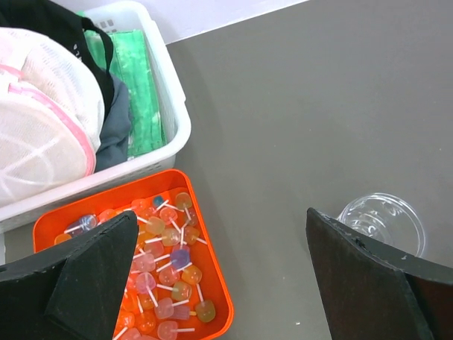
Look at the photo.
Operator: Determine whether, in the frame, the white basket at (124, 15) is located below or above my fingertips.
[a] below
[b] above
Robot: b
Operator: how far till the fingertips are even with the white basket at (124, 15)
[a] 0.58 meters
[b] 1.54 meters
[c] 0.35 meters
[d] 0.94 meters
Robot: c
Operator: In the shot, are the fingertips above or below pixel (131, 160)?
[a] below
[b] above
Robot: a
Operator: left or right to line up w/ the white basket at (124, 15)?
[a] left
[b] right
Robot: a
